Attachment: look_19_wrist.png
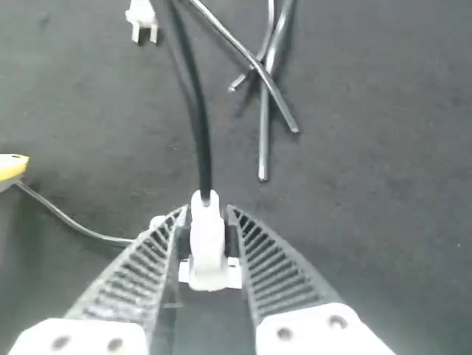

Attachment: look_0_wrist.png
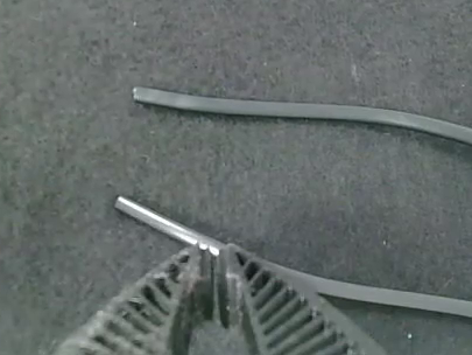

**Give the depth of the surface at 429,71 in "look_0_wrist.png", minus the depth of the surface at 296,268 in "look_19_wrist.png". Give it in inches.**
3

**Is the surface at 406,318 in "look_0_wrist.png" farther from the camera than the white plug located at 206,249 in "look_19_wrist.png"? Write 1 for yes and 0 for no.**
1

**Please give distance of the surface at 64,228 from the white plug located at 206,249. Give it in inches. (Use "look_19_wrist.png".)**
4

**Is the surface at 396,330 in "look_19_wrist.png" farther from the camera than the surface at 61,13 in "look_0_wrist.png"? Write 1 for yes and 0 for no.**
0

